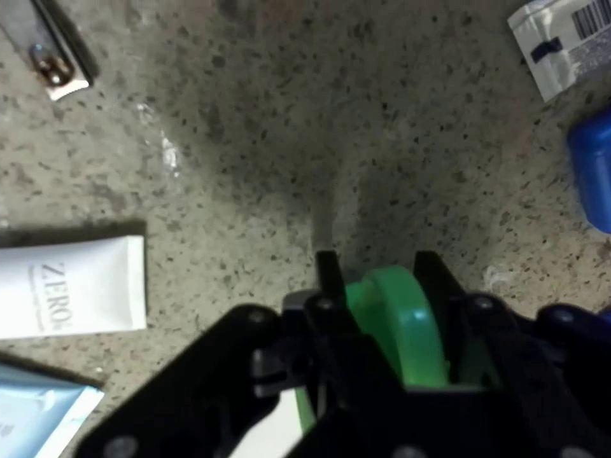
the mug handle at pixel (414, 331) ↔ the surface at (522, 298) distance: 0.118 m
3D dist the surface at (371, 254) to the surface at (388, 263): 0.010 m
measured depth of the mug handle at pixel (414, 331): 0.137 m
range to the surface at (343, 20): 0.144 m
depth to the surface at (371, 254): 0.196 m
